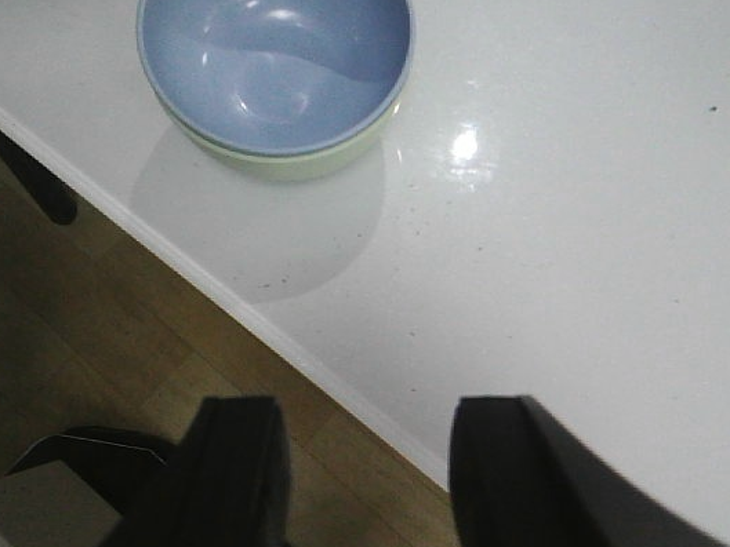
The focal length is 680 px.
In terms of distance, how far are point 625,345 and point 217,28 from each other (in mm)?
278

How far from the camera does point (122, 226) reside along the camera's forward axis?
14.84 inches

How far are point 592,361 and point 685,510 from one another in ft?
0.255

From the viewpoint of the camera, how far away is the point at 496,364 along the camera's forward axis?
34.6cm

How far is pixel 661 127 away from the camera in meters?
0.400

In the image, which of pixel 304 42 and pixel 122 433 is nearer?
pixel 304 42

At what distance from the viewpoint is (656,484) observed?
0.326 metres

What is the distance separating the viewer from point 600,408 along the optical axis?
0.339 metres

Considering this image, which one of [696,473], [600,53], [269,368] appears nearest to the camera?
[696,473]

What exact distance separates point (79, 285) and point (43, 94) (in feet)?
2.784

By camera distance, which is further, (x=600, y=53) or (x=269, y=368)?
(x=269, y=368)

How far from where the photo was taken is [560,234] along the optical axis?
0.373m

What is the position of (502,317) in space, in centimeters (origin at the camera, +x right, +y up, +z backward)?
(7.2, -2.3, -35.5)

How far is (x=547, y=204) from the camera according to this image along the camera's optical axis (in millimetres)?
380

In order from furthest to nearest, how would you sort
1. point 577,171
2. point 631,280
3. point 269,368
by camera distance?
1. point 269,368
2. point 577,171
3. point 631,280

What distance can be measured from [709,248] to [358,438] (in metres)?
0.803

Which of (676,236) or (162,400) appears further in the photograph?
(162,400)

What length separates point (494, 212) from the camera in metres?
0.378

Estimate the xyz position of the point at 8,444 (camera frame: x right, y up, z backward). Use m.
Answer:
(-0.568, -0.273, -1.087)

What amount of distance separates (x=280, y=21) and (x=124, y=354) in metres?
0.877

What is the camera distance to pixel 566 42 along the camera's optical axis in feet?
1.385

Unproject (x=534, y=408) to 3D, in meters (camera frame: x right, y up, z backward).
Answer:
(0.026, -0.020, -0.104)

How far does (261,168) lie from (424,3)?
180 mm
